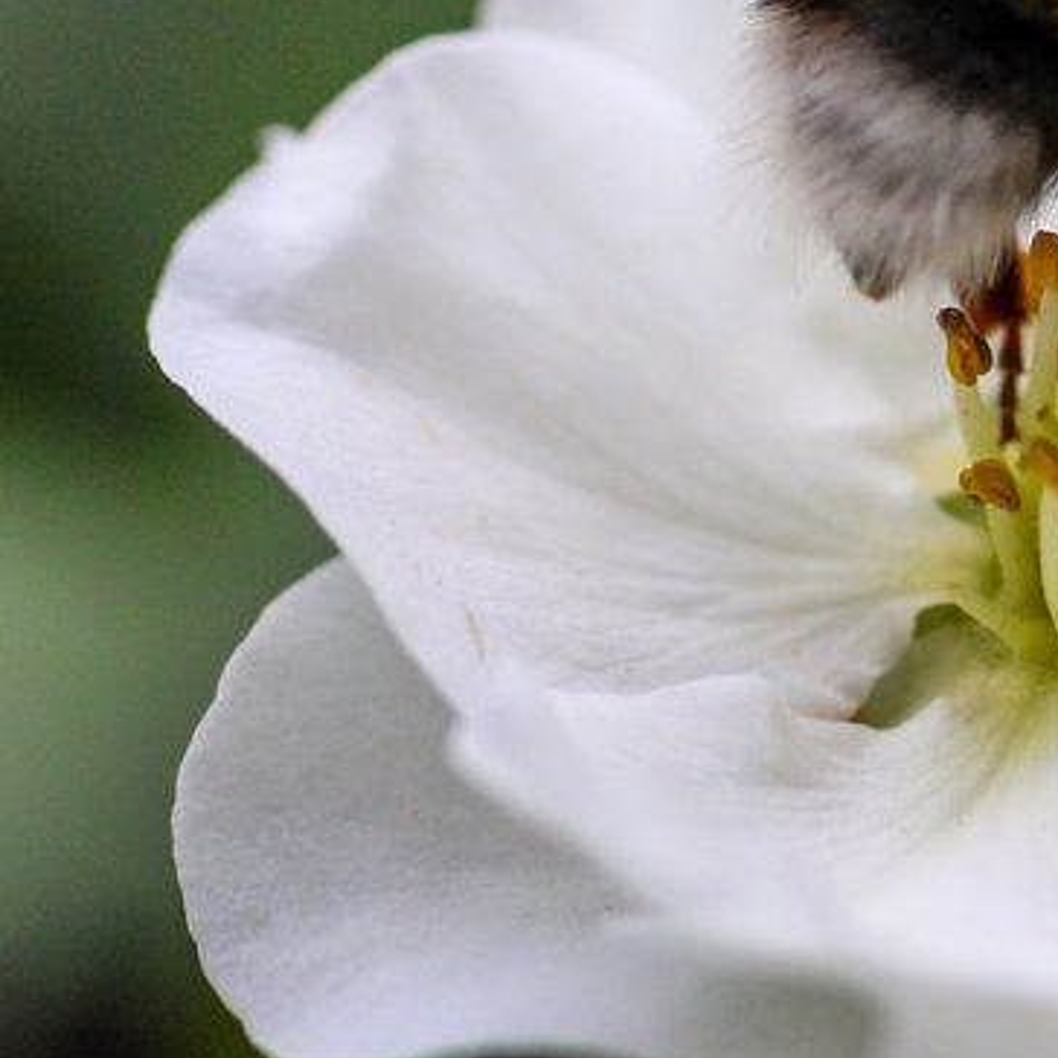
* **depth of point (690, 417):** 9 cm
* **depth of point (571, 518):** 8 cm
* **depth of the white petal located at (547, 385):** 8 cm
